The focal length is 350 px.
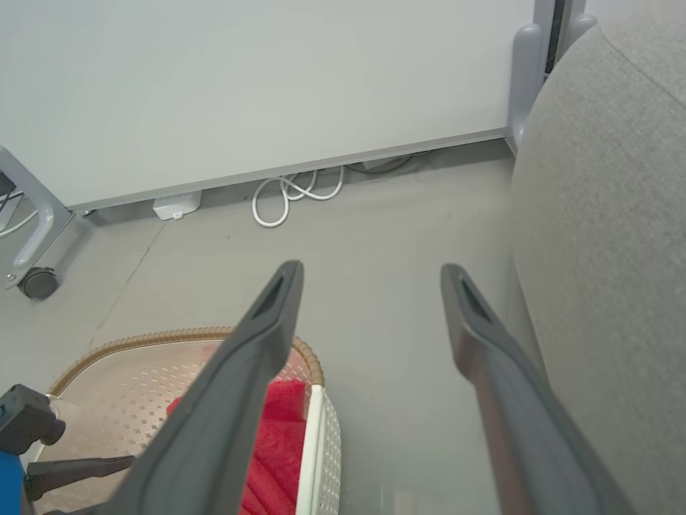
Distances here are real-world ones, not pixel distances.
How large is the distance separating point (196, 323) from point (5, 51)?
0.514 m

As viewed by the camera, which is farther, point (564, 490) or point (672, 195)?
point (672, 195)

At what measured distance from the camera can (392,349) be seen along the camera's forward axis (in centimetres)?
47.1

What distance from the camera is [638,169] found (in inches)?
6.28

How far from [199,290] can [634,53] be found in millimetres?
643

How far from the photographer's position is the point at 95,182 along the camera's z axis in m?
0.738

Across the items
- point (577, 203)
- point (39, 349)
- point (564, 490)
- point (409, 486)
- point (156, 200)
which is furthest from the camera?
point (156, 200)

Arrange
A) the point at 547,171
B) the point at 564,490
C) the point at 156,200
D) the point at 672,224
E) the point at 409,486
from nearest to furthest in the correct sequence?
the point at 564,490 → the point at 672,224 → the point at 547,171 → the point at 409,486 → the point at 156,200

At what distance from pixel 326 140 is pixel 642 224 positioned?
555 millimetres

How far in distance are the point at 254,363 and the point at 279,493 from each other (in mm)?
282

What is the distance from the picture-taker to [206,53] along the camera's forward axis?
0.536 m

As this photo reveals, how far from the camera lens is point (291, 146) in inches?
25.76

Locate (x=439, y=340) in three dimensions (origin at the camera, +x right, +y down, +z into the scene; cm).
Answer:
(13.0, 11.3, 46.2)

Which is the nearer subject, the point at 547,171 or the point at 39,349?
the point at 547,171

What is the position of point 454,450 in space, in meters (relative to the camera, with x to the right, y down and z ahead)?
(0.123, 0.215, 0.376)

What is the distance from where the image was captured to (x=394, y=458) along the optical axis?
15.24 inches

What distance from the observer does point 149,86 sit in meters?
0.581

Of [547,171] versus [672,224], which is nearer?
[672,224]

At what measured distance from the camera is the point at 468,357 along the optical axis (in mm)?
79

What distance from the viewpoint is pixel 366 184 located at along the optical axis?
2.363 ft

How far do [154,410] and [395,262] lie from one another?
0.386 m

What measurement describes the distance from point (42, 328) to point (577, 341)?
0.847 metres

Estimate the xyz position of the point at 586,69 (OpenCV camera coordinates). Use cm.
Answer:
(16.7, -13.0, 22.0)
